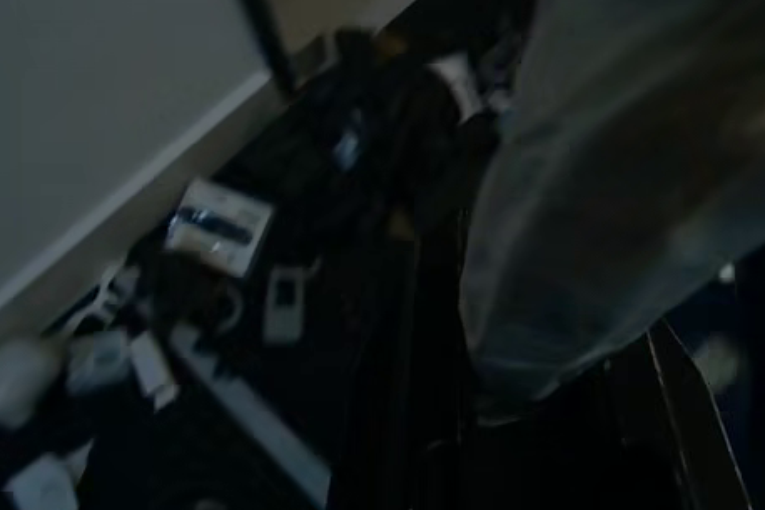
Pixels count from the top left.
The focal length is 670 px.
The real width of the small packet at column 221, row 224 is roughly 10cm.
The distance between the lens and the small packet at column 221, row 224 is 72cm.
